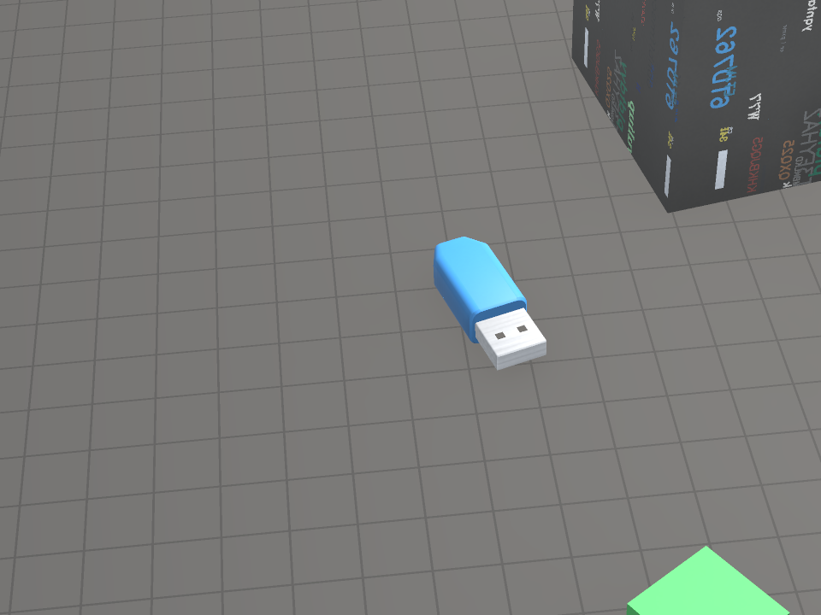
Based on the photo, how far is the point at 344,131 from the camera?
1.478 ft

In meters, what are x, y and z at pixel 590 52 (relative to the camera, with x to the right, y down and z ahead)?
(0.047, -0.067, 0.453)

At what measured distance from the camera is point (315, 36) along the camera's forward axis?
1.587ft

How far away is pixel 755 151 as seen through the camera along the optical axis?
415mm

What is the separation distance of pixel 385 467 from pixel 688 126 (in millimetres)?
111

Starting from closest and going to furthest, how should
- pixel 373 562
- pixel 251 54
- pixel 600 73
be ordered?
1. pixel 373 562
2. pixel 600 73
3. pixel 251 54

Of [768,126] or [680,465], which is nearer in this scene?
[680,465]

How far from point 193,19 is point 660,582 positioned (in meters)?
0.246

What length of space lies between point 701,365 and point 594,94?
10.2 centimetres

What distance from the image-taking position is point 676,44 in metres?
0.390

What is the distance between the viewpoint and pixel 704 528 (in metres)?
0.348

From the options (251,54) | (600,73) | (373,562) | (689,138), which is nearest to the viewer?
(373,562)

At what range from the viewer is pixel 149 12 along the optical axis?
1.627 ft

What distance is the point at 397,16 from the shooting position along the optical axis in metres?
0.489

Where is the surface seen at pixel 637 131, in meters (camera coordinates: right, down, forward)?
(0.056, -0.043, 0.429)

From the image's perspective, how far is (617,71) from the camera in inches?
17.12

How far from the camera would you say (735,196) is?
42.3 cm

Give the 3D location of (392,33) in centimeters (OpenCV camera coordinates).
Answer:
(-0.5, -7.6, 48.3)

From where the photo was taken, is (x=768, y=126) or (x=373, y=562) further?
(x=768, y=126)
